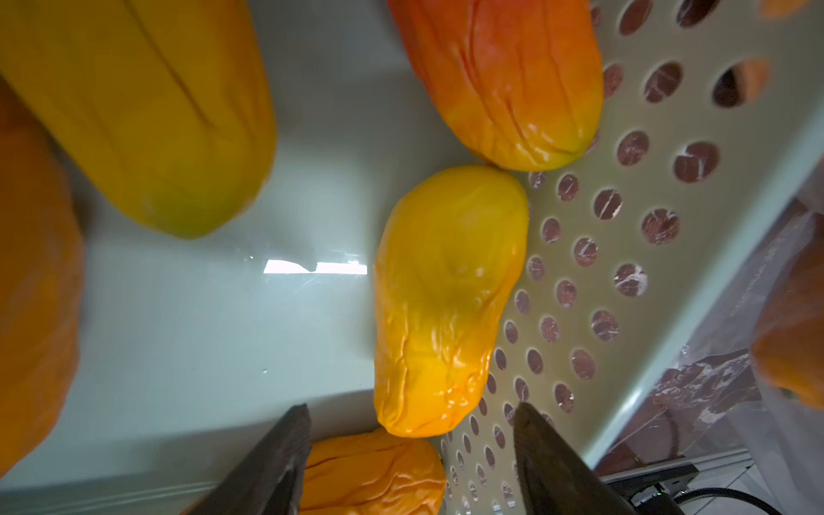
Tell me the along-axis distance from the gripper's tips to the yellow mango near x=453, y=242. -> ~1.9 centimetres
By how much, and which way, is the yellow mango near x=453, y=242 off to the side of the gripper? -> right: 1.3 centimetres
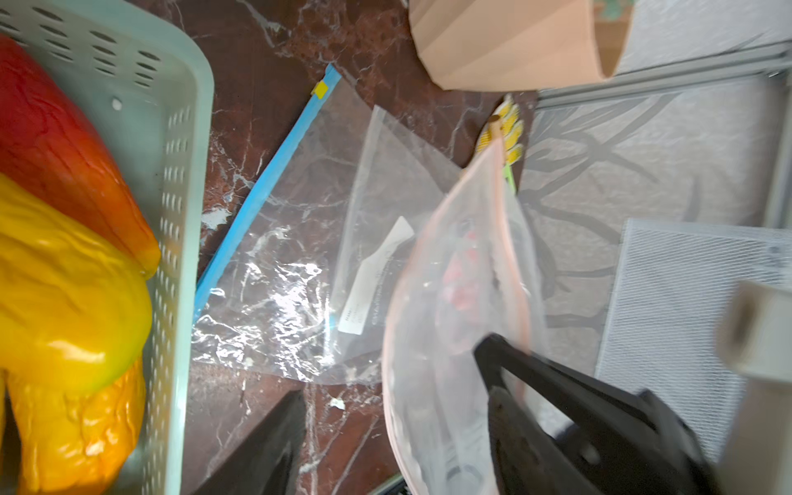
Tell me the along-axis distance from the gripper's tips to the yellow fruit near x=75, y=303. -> ~2.6 centimetres
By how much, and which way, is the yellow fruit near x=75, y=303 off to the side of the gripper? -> left: 12.6 centimetres
